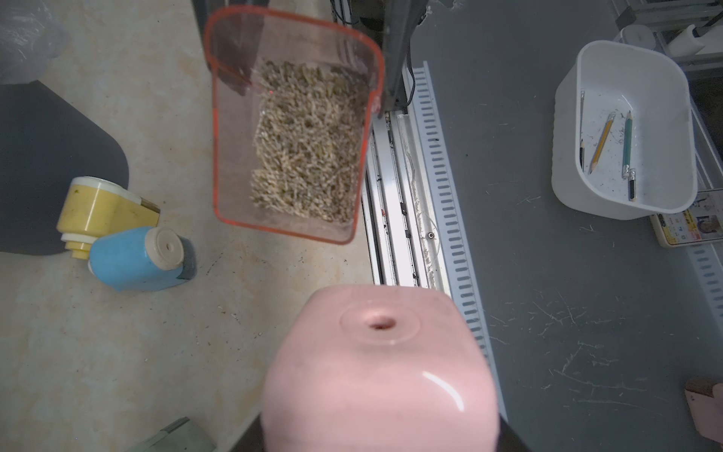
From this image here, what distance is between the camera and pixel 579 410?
329 millimetres

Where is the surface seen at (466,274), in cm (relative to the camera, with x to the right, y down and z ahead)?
(14.6, 5.1, 38.0)

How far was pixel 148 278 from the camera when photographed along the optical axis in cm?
29.3

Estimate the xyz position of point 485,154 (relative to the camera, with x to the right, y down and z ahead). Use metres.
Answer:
(0.199, -0.134, 0.436)

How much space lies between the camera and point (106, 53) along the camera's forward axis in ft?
1.609

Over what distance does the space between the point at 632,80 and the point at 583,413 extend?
1.625 feet

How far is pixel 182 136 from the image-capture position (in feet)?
1.457

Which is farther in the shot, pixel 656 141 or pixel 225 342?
pixel 656 141

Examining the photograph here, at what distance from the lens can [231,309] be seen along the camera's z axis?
1.198 feet

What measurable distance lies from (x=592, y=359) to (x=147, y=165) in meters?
0.739

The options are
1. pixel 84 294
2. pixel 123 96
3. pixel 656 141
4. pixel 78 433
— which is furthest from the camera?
pixel 123 96

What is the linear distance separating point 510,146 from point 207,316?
0.547 metres

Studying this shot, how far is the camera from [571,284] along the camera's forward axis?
0.375m

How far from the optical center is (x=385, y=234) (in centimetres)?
40.1

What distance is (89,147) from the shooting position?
0.303m

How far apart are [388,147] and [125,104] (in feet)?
1.593

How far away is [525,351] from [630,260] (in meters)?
0.219

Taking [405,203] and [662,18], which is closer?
[405,203]

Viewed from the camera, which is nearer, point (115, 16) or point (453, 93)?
point (453, 93)

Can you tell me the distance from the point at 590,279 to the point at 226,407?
541 millimetres

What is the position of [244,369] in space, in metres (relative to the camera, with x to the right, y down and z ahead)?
(-0.170, 0.168, 0.344)

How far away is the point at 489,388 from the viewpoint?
57mm

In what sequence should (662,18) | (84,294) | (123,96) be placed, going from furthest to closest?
(662,18) > (123,96) > (84,294)
